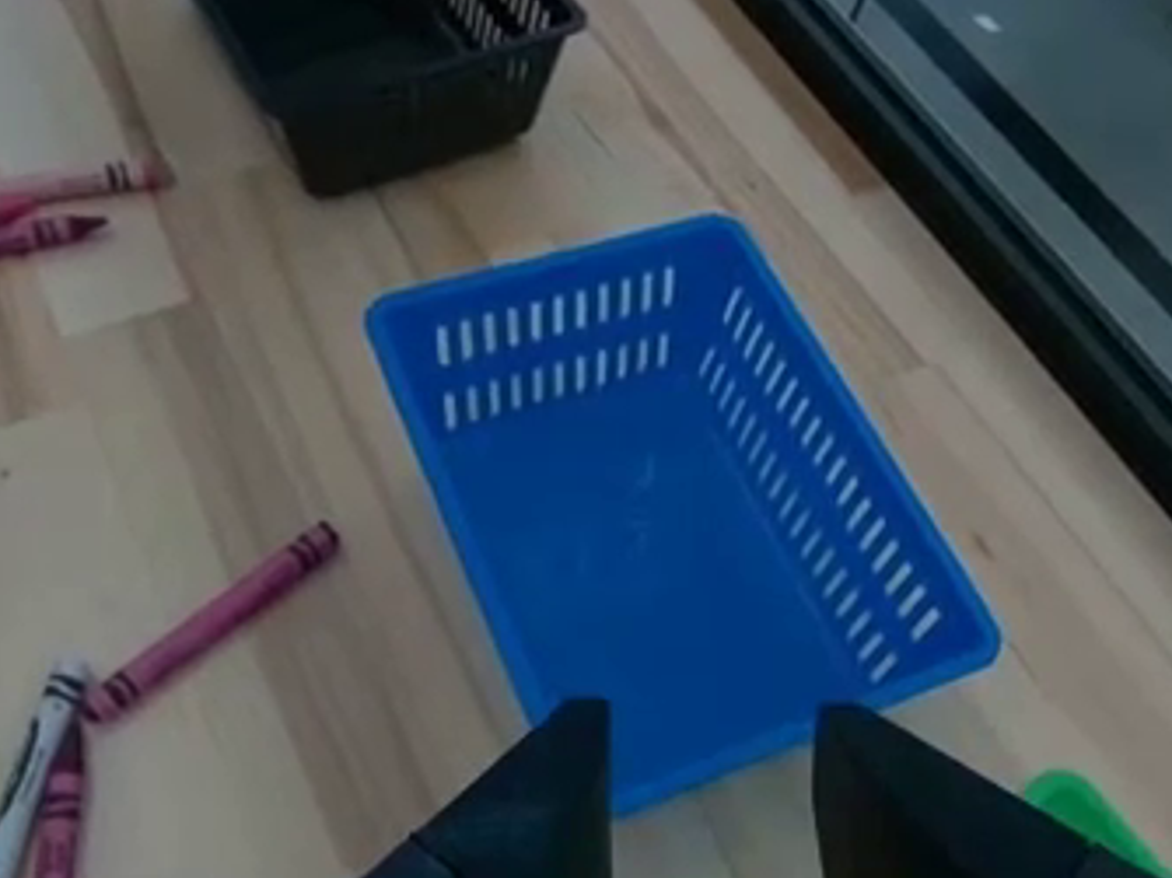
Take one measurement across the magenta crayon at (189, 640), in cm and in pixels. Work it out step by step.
Actual size ≈ 8.0 cm
Opposite edges: (89, 716), (333, 533)
Apparent size = sqrt((333 - 89)^2 + (716 - 533)^2) = 305 px
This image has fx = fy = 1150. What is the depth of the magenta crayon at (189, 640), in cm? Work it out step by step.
Depth = focal length * actual size / apparent size = 1150 * 8.0 / 305 = 30.2 cm
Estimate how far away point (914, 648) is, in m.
0.30
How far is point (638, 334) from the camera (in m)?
0.35
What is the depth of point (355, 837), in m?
0.29
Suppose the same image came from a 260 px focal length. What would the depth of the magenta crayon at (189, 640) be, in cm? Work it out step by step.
Depth = focal length * actual size / apparent size = 260 * 8.0 / 305 = 6.8 cm
